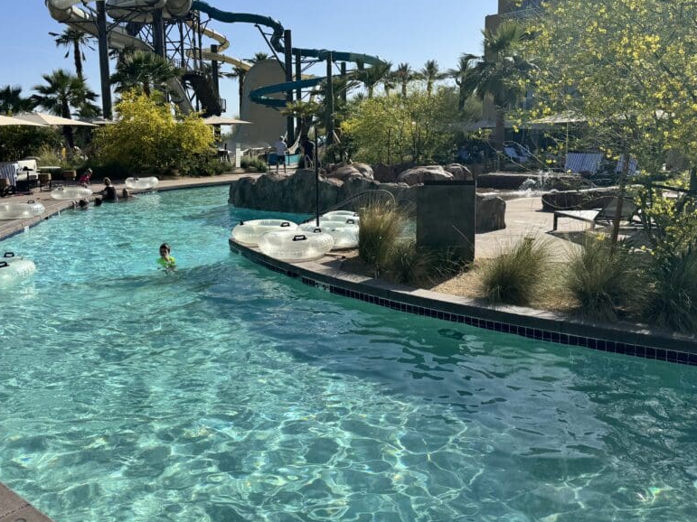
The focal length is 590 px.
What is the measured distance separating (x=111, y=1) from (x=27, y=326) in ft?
99.9

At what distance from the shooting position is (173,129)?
24072 millimetres

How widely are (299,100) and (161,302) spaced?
29.2m

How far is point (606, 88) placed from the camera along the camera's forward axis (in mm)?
6218

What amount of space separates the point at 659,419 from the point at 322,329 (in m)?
3.35

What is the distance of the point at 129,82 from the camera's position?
28.1 metres

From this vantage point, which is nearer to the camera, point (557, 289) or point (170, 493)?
point (170, 493)

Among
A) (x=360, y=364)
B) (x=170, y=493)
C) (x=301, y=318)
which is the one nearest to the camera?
(x=170, y=493)

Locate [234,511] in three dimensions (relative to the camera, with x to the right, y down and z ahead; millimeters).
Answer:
(-694, 1512, 3613)

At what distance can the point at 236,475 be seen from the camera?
3.99 meters

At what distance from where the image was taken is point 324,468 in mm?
4112

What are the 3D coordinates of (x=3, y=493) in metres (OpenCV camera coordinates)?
(-1.73, 1.16, 2.90)

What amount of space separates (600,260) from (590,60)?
2125mm

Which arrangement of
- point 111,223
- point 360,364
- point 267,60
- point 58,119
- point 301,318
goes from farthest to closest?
point 267,60, point 58,119, point 111,223, point 301,318, point 360,364

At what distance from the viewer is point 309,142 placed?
28.9 m

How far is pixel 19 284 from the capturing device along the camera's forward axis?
8286 mm

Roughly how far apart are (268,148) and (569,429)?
3591cm

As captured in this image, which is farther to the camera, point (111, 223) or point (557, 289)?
point (111, 223)

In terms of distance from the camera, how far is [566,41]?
6880 mm

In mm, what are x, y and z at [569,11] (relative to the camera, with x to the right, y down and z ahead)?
(2566, -2911, 6870)

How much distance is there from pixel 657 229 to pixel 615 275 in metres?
0.71

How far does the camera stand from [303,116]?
32295mm

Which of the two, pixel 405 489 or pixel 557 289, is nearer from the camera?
pixel 405 489
